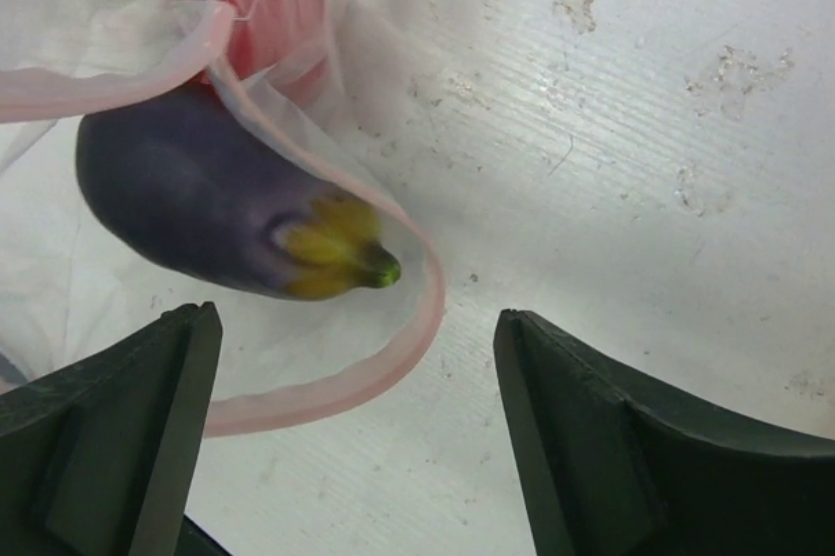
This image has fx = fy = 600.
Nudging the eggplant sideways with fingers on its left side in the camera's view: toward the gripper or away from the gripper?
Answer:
toward the gripper
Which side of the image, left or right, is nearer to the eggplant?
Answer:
left
